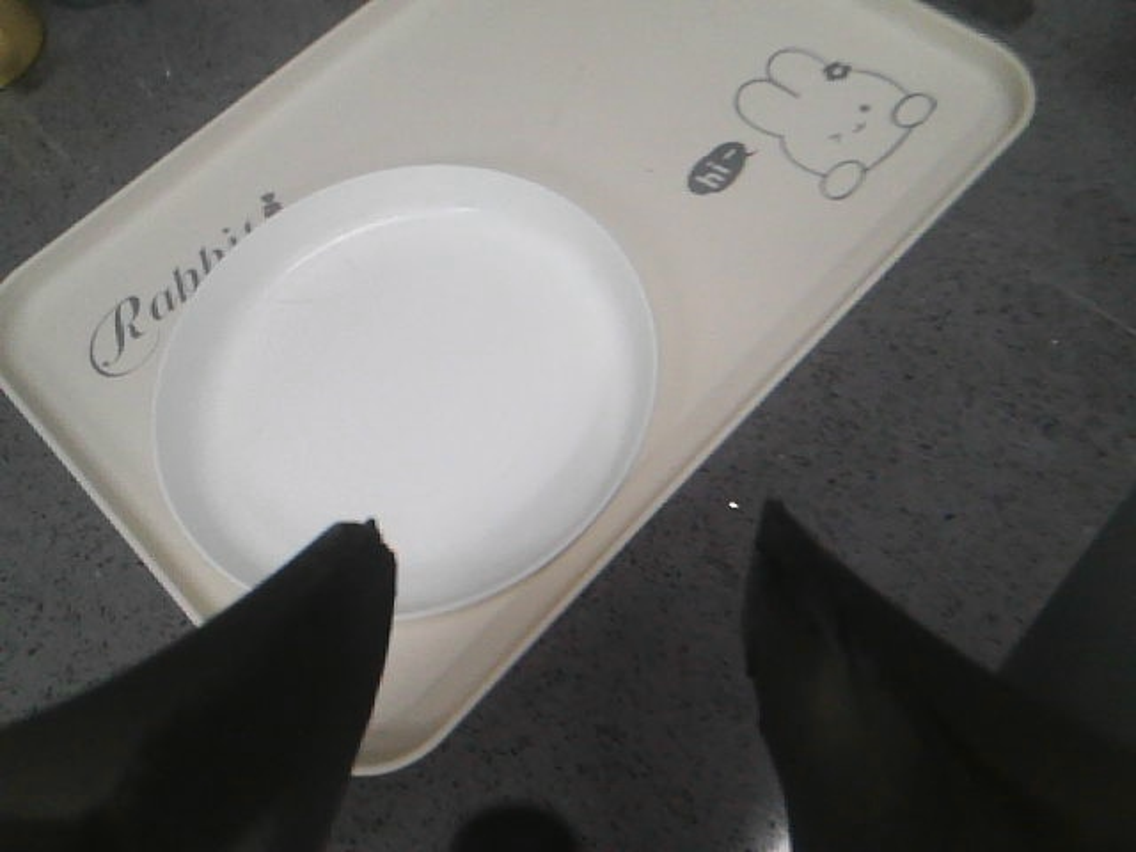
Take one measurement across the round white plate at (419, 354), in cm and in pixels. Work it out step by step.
Actual size ≈ 18.1 cm
Edges: (170, 339), (642, 431)
Apparent size = √((642 - 170)² + (431 - 339)²) = 481 px
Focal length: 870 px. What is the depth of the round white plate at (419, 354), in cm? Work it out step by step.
Depth = focal length × actual size / apparent size = 870 × 18.1 / 481 = 32.7 cm
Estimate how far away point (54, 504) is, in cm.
32.8
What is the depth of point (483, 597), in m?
0.278
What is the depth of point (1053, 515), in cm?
29.2
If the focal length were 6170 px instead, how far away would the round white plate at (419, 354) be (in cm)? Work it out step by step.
Depth = focal length × actual size / apparent size = 6170 × 18.1 / 481 = 232.2 cm
